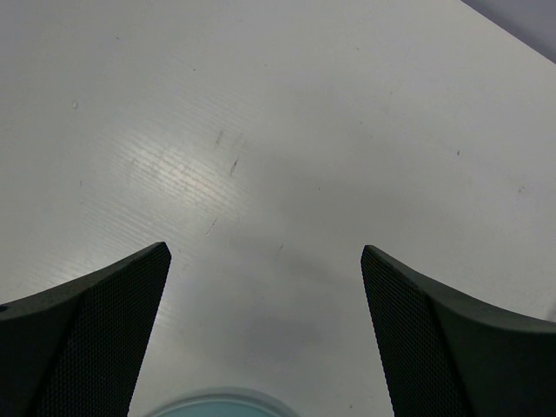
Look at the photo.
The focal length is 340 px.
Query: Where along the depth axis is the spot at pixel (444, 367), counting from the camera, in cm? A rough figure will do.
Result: 8
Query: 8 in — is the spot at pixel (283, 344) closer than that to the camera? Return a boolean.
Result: false
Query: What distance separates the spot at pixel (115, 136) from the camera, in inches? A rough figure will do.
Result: 12
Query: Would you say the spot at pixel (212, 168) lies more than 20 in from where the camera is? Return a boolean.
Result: false
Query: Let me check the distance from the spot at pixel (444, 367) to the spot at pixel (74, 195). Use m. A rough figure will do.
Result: 0.30
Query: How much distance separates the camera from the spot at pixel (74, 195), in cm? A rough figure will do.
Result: 29
